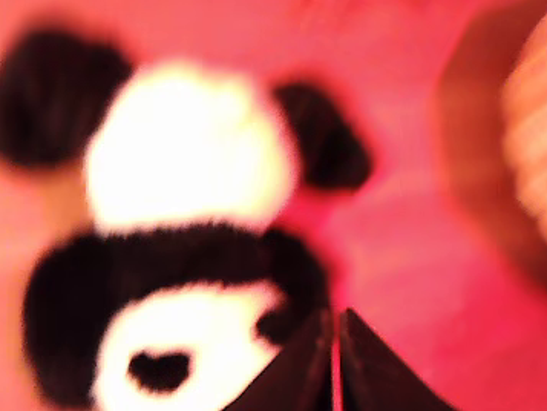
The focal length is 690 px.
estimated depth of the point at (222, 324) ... 251mm
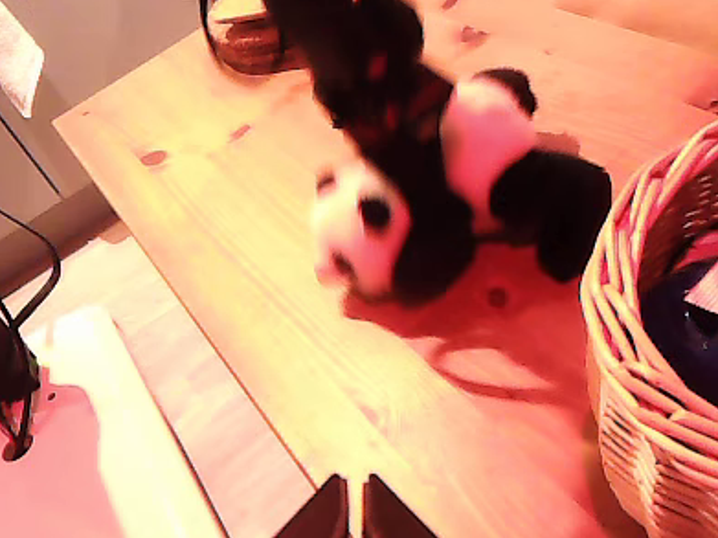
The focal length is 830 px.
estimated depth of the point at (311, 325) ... 507mm
